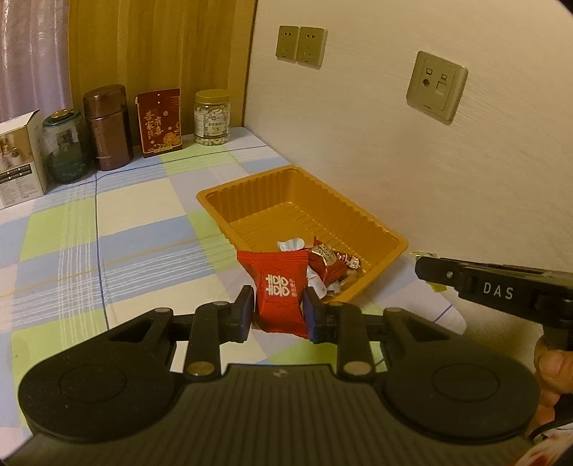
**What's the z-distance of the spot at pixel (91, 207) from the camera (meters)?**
0.449 m.

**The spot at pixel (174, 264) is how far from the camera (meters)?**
0.378 m.

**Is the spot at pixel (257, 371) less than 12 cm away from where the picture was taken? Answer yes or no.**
Yes.

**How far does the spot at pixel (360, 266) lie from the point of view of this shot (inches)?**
15.2 in.

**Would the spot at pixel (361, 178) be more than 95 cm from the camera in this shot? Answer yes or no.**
No.

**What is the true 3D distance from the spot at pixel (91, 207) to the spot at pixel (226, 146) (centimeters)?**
38.1 cm.

